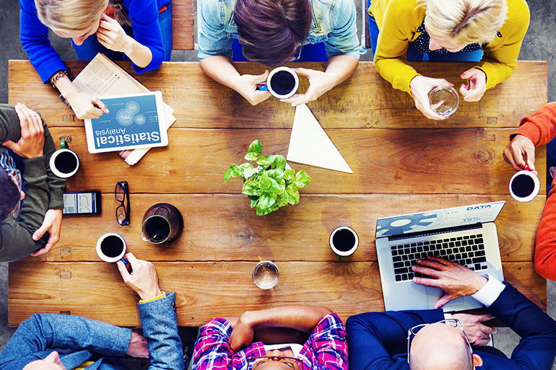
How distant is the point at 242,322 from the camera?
1396 mm

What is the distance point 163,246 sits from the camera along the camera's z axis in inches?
58.1

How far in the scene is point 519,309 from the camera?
140 centimetres

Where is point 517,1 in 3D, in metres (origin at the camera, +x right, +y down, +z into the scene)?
(0.86, -0.66, 1.24)

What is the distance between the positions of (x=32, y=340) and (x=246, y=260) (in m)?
0.91

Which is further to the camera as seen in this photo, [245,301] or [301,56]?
[301,56]

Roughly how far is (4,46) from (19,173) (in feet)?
4.58

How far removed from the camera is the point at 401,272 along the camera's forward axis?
57.8 inches

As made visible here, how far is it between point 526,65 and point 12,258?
2269 mm

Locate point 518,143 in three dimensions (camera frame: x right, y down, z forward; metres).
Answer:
(0.99, -0.17, 1.42)

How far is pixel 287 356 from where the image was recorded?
1.45 metres

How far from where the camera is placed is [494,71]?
1.39 m

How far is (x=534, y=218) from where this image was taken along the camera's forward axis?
1.48 m

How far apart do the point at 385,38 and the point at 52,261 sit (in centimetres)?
167

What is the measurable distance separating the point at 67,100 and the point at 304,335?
1.44 m

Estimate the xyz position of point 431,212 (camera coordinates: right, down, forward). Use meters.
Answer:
(0.56, 0.10, 1.27)

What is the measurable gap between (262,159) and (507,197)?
108cm

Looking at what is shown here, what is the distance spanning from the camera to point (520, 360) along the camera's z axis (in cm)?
138

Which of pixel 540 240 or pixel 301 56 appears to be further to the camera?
pixel 301 56

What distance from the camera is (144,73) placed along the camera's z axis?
1.50 meters

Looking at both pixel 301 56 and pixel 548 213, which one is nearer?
pixel 548 213
